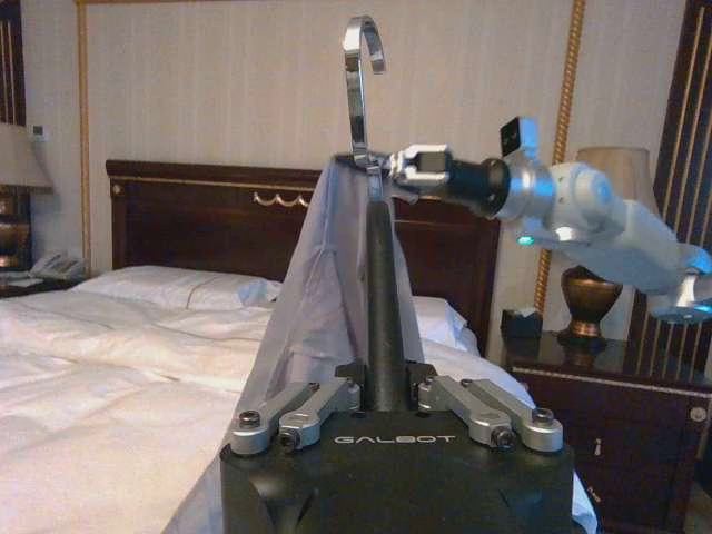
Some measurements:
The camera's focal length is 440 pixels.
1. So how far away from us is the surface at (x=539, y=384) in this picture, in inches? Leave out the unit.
57.4
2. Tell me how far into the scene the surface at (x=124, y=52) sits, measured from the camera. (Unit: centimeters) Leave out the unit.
217.2
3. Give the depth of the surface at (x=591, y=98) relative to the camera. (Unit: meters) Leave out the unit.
1.799
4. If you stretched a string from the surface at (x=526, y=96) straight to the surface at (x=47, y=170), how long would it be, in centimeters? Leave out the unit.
245.7
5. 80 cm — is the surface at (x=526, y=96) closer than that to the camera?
no
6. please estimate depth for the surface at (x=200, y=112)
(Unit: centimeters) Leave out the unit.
213.1
